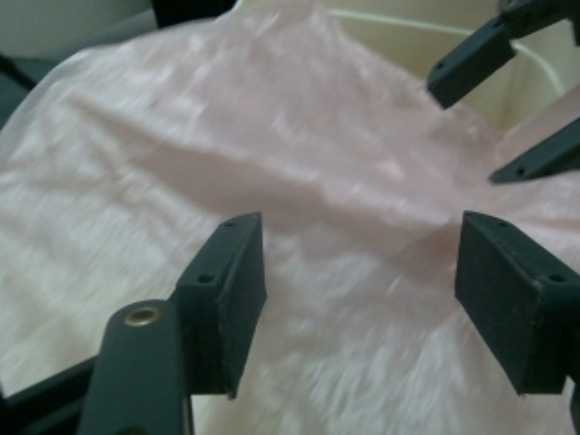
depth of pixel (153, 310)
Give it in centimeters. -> Approx. 6.7 cm
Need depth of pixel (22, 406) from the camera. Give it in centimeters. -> Approx. 6.1 cm
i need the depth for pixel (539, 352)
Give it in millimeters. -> Approx. 66 mm
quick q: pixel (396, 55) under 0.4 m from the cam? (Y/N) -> Y
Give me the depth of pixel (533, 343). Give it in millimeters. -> Approx. 66 mm
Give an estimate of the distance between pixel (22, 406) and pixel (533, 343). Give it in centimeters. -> Approx. 8.3 cm
